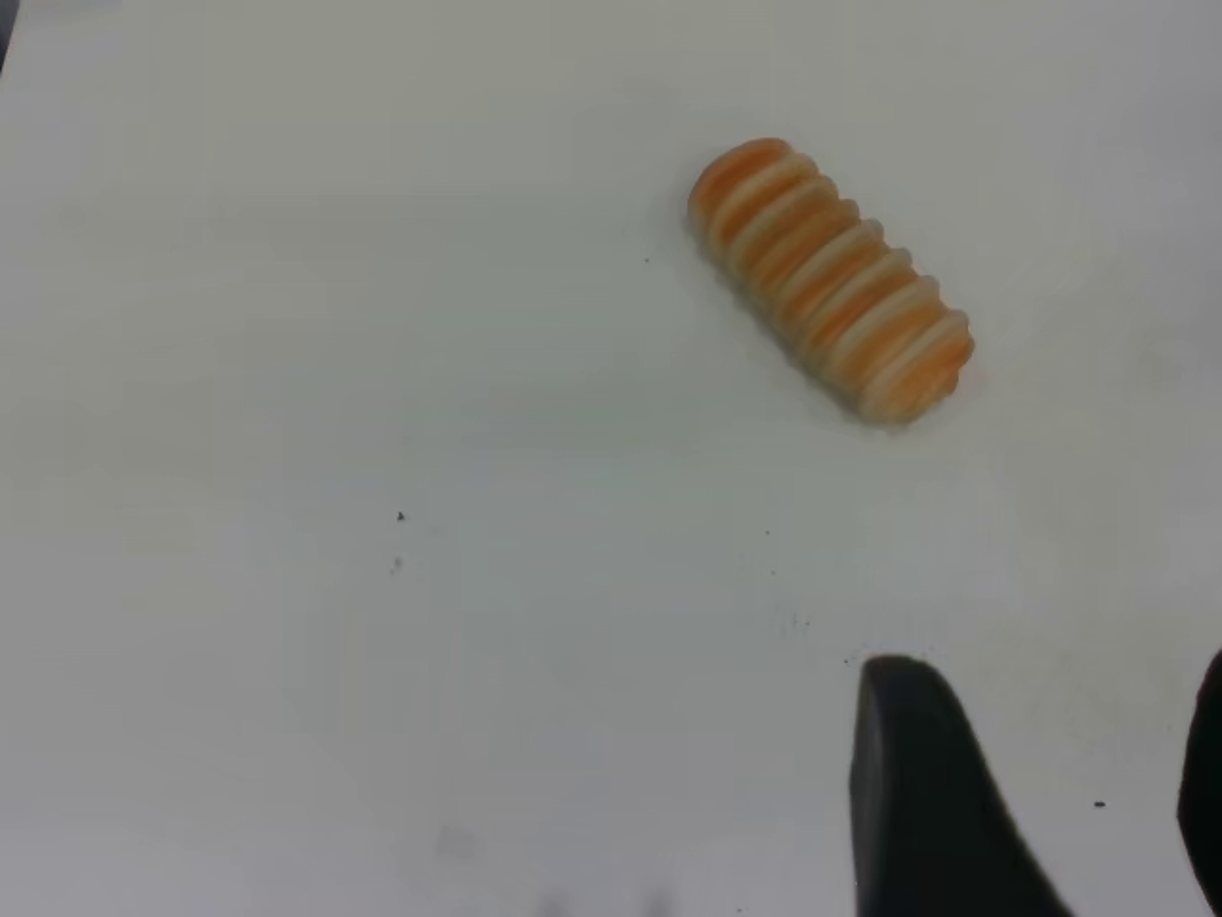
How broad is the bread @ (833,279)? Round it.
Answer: 6cm.
